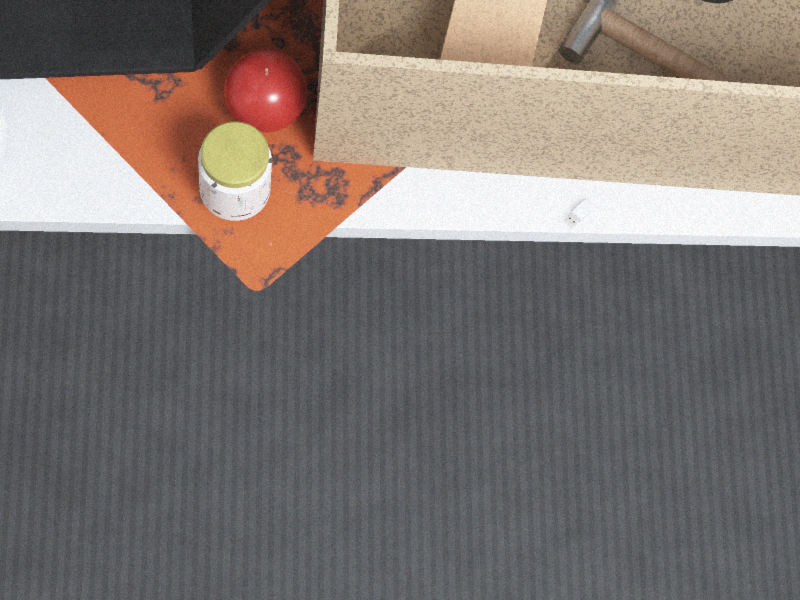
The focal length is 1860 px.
Q: When you look at this photo, can you tell me which of the two, the jar located at 234,171 or the spot at pixel 152,431, is positioned farther away from the camera that took it?
A: The spot at pixel 152,431.
Q: Depth-wise, which is further back, the spot at pixel 307,267 or the USB stick located at 579,213?
A: The spot at pixel 307,267.
Q: Depth to the spot at pixel 256,357, please. In metres, please. Round it.
A: 2.5m.
Q: Let me check the distance from the jar located at 234,171 to the USB stick located at 579,213. In metres, please. Round it.
A: 0.4m.
Q: How far is the spot at pixel 439,170 from where the picture was taken (metres)? Round it.
A: 1.9m.
Q: the depth at the spot at pixel 335,144 (metres)? Round it.
A: 1.8m.
Q: farther from camera: the spot at pixel 673,128 or the spot at pixel 400,256?
A: The spot at pixel 400,256.
